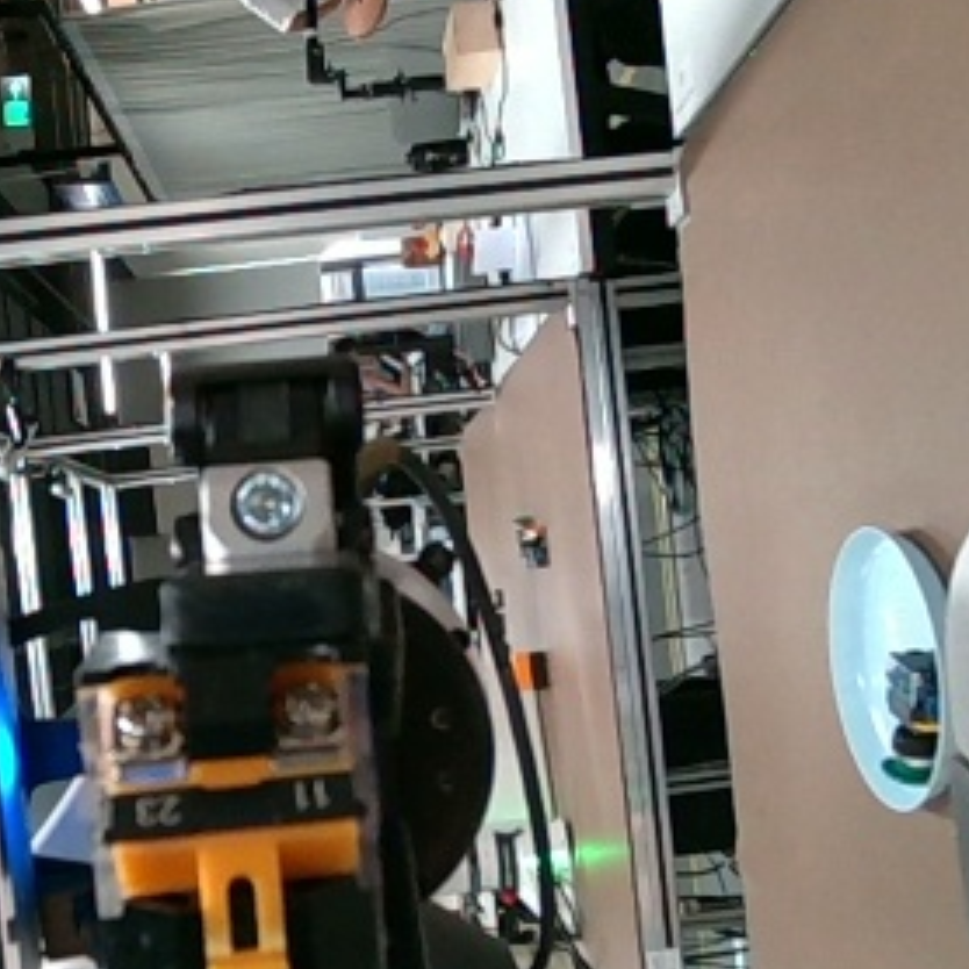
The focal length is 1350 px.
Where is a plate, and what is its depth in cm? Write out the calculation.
Pixel: (887, 594)
Endpoints: (882, 530), (895, 809)
Size in pixels = √((895 - 882)² + (809 - 530)²) = 279 px
Physical size ≈ 18.0 cm
Distance from the camera = focal length × physical size / size in pixels = 1350 × 18.0 / 279 = 87.1 cm
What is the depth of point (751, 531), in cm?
122.9
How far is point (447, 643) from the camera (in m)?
0.25
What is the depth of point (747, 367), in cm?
119.3
